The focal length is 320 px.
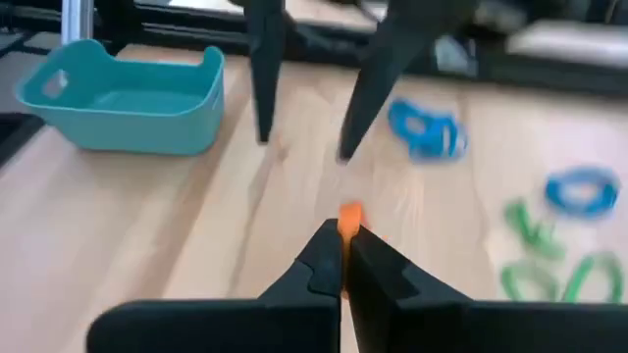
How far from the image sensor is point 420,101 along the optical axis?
14.48 inches

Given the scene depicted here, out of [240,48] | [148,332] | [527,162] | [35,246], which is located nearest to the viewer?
[148,332]

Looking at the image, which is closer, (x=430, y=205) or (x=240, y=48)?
(x=430, y=205)

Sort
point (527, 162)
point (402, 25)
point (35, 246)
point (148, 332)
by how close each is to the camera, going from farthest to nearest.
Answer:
point (527, 162)
point (35, 246)
point (402, 25)
point (148, 332)

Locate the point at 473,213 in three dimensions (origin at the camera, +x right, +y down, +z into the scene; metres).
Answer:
(0.136, 0.030, 0.273)

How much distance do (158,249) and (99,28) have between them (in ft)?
0.976

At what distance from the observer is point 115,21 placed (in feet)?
1.230

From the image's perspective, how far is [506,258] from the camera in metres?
0.248

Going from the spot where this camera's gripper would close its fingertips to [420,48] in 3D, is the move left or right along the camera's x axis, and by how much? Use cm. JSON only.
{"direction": "right", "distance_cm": 3.1}

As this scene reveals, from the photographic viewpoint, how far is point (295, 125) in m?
0.331

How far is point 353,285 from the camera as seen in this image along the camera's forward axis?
0.088 metres

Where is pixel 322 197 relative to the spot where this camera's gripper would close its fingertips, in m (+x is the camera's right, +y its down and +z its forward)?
(-0.005, -0.002, 0.165)

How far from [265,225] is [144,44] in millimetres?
313

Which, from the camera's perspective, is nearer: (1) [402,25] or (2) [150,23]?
(1) [402,25]

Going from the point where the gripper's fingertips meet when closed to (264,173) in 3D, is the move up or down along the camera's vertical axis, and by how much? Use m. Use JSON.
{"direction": "up", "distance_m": 0.023}

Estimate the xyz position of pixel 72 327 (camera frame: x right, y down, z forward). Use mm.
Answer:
(-156, 95, 201)

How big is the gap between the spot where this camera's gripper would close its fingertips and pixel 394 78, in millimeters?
65

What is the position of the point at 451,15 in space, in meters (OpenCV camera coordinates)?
(0.051, -0.062, 0.119)

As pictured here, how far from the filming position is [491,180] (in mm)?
297

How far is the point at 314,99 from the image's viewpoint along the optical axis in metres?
0.358

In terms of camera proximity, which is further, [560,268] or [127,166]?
[127,166]

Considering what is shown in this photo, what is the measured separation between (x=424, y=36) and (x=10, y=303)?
293mm

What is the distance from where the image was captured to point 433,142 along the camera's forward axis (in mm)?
319

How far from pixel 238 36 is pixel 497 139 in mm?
330

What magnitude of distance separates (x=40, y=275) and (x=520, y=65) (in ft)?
1.720

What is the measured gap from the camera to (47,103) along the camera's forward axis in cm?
26.8

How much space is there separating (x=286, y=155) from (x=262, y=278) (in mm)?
121
